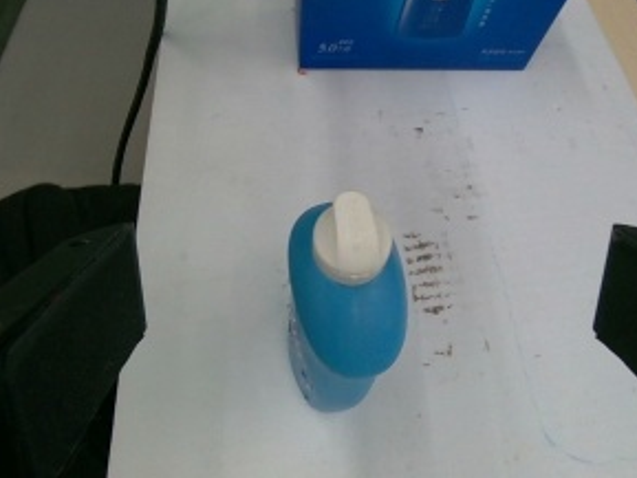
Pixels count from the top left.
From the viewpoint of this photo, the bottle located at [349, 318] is 203 millimeters away.
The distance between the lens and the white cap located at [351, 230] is 188 millimeters.
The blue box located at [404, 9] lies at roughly 438 millimeters from the camera.
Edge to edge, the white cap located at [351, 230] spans 32 millimeters.
